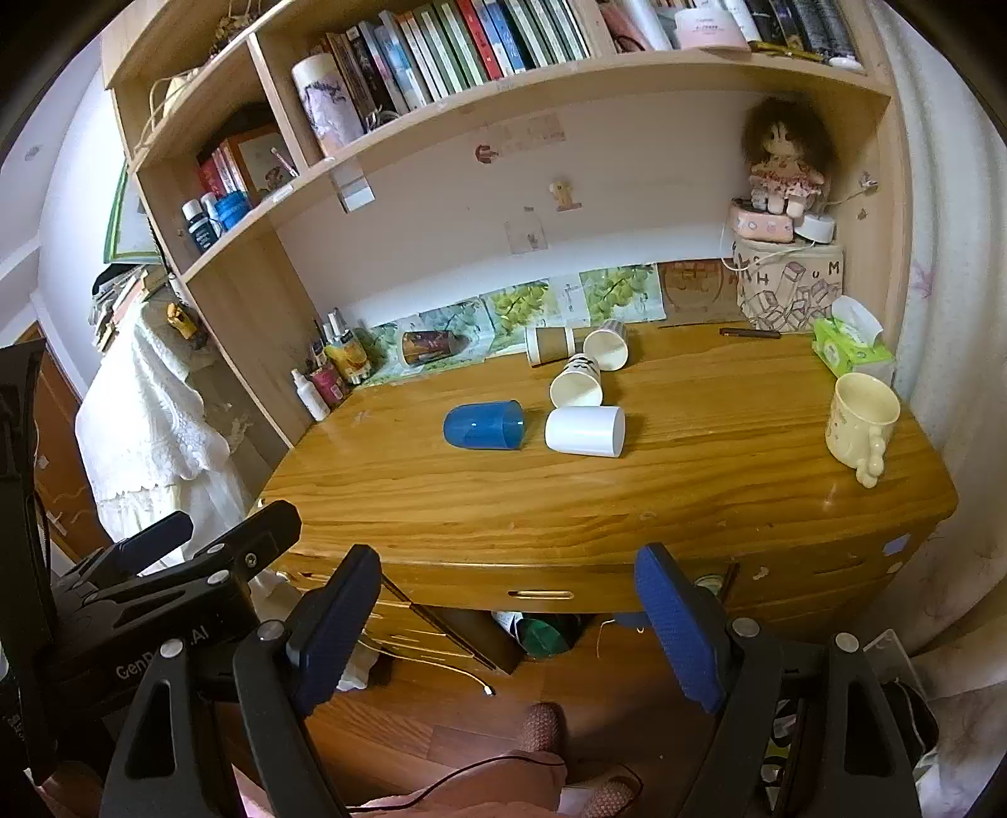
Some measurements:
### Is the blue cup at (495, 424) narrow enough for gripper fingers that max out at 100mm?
yes

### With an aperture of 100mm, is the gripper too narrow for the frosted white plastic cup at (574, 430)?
no

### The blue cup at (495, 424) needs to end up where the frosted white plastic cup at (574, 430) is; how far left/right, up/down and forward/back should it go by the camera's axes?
97mm right / 9mm down / 48mm back

